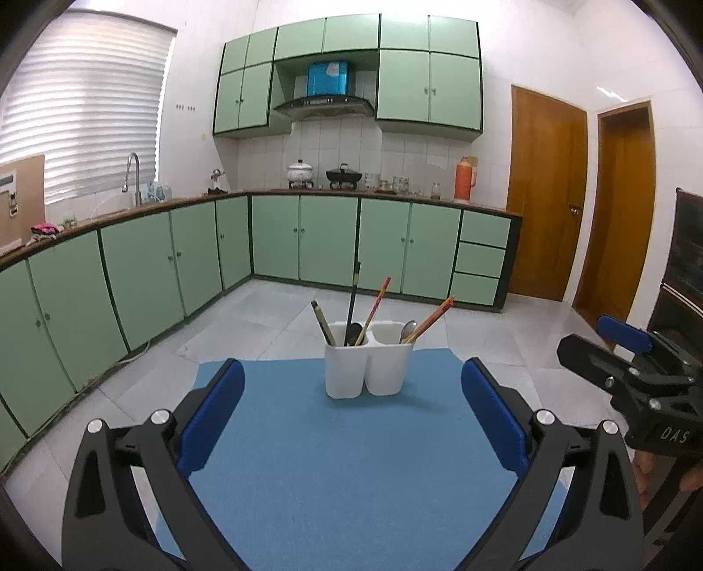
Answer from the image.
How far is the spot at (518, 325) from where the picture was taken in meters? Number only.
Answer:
1.75
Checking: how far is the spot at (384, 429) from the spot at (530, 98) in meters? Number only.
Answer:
2.78
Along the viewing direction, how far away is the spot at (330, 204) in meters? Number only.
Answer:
1.92
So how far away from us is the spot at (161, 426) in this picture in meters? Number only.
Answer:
0.06
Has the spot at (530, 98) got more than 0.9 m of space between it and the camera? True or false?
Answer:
True.
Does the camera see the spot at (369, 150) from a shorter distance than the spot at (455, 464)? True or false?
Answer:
False.
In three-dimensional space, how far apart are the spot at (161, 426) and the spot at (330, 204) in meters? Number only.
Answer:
1.97
